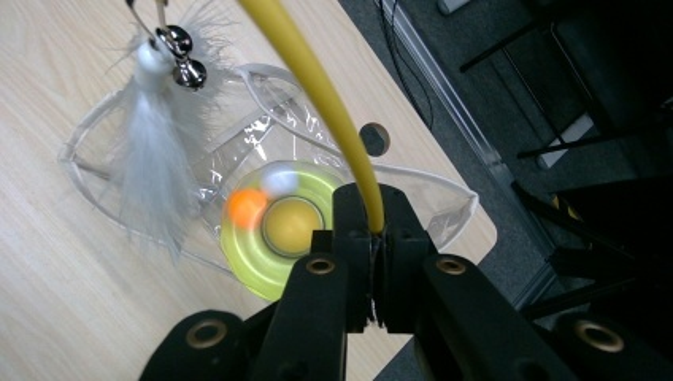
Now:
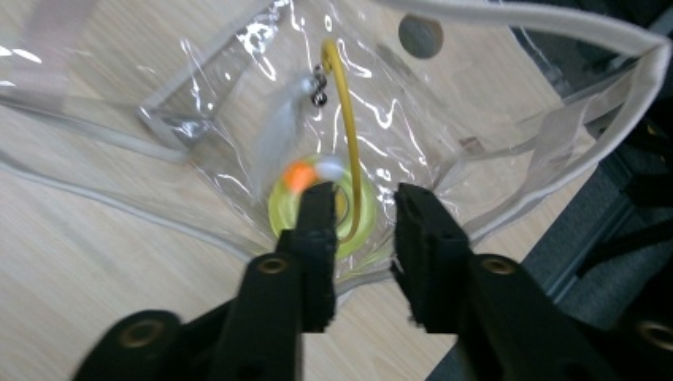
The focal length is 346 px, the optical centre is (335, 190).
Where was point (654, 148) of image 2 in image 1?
[572, 228]
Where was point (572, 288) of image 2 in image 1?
hidden
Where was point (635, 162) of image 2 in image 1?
[558, 237]
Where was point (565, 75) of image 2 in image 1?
[503, 158]
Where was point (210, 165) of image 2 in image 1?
[213, 219]
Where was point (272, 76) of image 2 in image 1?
[264, 158]
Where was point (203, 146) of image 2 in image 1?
[211, 206]
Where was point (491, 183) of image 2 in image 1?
hidden
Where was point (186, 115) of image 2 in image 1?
[203, 184]
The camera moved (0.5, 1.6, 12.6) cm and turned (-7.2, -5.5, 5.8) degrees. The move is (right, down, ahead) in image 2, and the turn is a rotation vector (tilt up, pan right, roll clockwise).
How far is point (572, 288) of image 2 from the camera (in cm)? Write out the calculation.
Same point in image 1: hidden, so can't triangulate
Estimated depth ≈ 114.4 cm
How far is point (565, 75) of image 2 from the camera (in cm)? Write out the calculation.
Same point in image 1: (503, 158)
Lens distortion: small
Corrected for the turn = (503, 158) rotated by (7.2, 5.5, -5.8) degrees = (544, 90)
Parallax in x = 544 − 565 = -21 px
Pixels from centre = 544 − 335 = 209 px
Depth = (focal length × move right − pixels from centre × move ahead) ÷ parallax = (346 × 0.5 − 209 × 12.6) ÷ (-21) = (173 − 2633.4) ÷ (-21) = -2460.4 ÷ (-21) = 117.2 cm
